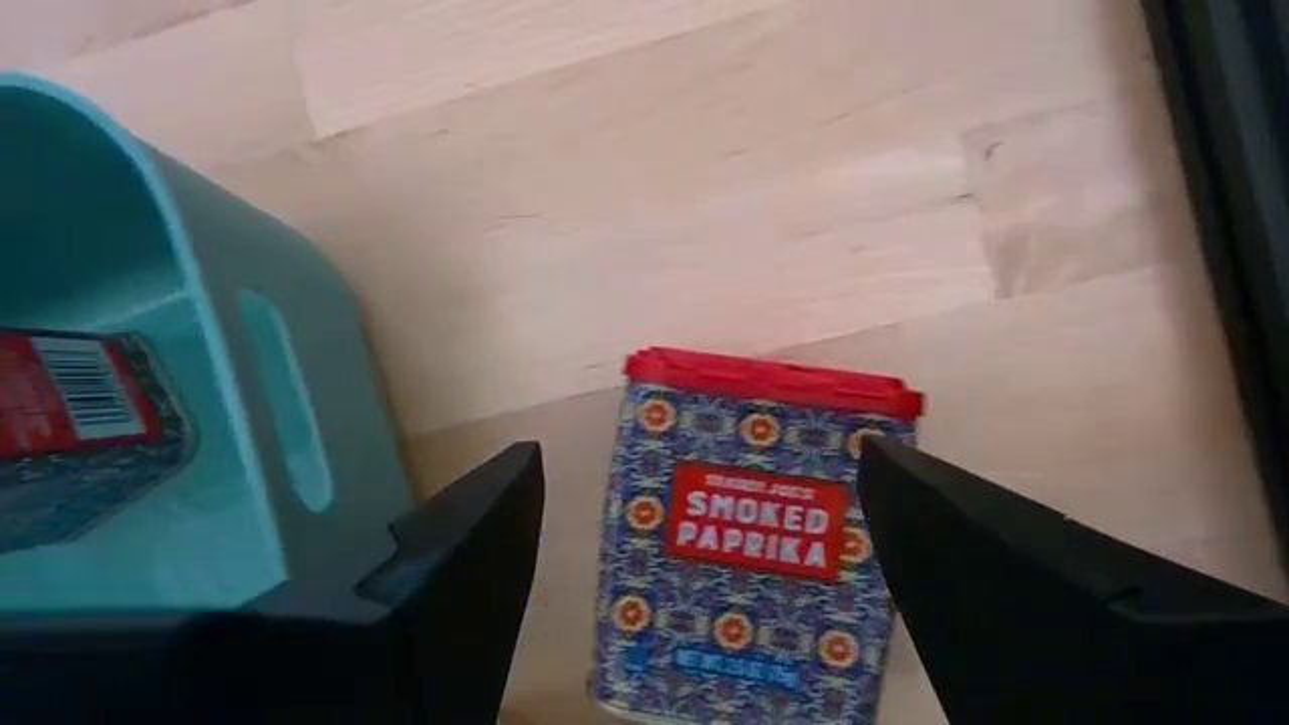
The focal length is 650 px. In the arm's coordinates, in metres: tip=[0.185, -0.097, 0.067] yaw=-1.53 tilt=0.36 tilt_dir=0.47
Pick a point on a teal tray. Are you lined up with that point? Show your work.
Teal tray: at (242, 403)
Going straight down, the gripper lands at: (713, 444)
Offset right in the image ~ -0.084 m
Offset up in the image ~ 0.011 m
Image right, in the arm's axes = (cos(yaw), sin(yaw)) = (cos(-1.53), sin(-1.53)) = (0.041, -0.999)
Image up, in the arm's axes = (-sin(yaw), cos(yaw)) = (0.999, 0.041)
Move = offset right * image right + offset up * image up = -0.084 * (0.041, -0.999) + 0.011 * (0.999, 0.041) = (0.008, 0.084) m
New position = tip + move = (0.185, -0.097) + (0.008, 0.084) = (0.193, -0.013) m
Length of the move = sqrt(0.008**2 + 0.084**2) = 0.084 m
Lined up (within 0.02 m)? 0.084 >= 0.02, so no
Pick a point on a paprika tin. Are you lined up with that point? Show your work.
Paprika tin: at (752, 536)
Going straight down, the gripper lands at: (713, 444)
Offset right in the image ~ 0.008 m
Offset up in the image ~ -0.020 m
Image right, in the arm's axes = (cos(yaw), sin(yaw)) = (cos(-1.53), sin(-1.53)) = (0.041, -0.999)
Image up, in the arm's axes = (-sin(yaw), cos(yaw)) = (0.999, 0.041)
Move = offset right * image right + offset up * image up = 0.008 * (0.041, -0.999) + (-0.020) * (0.999, 0.041) = (-0.020, -0.009) m
New position = tip + move = (0.185, -0.097) + (-0.020, -0.009) = (0.165, -0.106) m
Length of the move = sqrt((-0.020)**2 + (-0.009)**2) = 0.022 m
Lined up (within 0.02 m)? 0.022 >= 0.02, so no
